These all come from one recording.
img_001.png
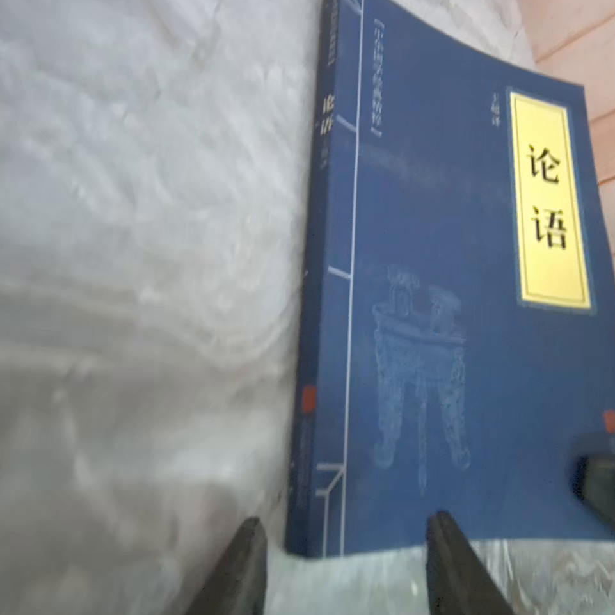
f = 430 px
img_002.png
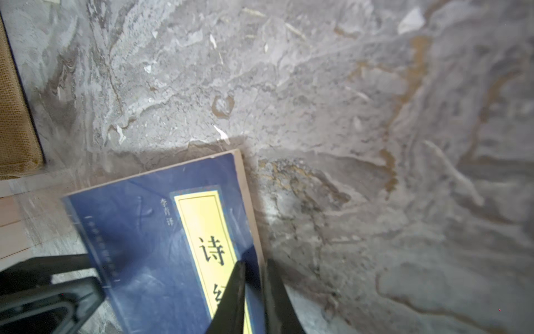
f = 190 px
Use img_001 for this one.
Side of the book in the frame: right.
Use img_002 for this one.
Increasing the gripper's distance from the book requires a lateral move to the right.
